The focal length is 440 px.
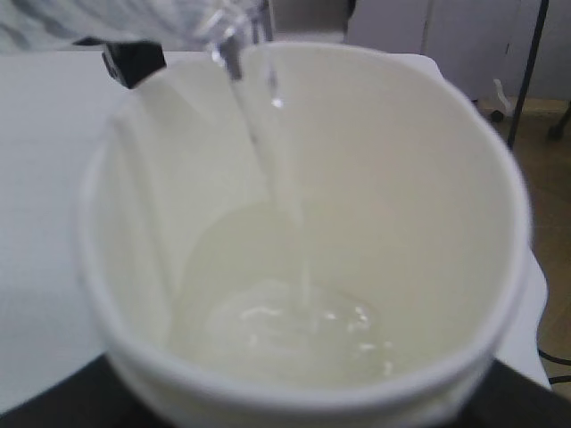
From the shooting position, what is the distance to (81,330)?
0.805 ft

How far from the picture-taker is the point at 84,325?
24.8 centimetres

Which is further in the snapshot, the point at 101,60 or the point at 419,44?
the point at 419,44

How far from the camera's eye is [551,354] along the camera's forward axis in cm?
91.0

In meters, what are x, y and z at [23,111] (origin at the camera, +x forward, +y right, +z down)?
(0.458, -0.271, -0.091)

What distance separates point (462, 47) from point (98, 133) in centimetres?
128.2

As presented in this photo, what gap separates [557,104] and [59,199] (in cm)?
176.1

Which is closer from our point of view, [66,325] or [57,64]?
[66,325]

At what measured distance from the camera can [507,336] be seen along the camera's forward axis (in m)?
0.235

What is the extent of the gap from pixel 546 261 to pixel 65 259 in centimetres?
115.2

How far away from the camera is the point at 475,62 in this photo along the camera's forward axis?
4.697 feet

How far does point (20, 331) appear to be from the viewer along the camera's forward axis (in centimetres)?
24.6

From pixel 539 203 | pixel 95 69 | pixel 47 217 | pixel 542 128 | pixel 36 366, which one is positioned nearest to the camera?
pixel 36 366

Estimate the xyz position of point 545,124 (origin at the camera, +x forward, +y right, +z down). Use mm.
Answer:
(1620, 950, -275)

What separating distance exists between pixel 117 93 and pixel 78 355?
0.332 meters

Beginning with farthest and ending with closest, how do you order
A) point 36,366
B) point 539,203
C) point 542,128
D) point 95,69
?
point 542,128 > point 539,203 > point 95,69 > point 36,366

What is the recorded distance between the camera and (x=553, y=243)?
1158mm

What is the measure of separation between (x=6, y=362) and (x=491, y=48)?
1.529 metres

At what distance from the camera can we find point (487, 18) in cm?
133.6

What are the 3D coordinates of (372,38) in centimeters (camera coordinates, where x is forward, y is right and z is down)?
(131.5, 25.9, -47.9)

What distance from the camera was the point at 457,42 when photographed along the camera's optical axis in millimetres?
1371

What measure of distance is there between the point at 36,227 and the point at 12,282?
0.051 meters
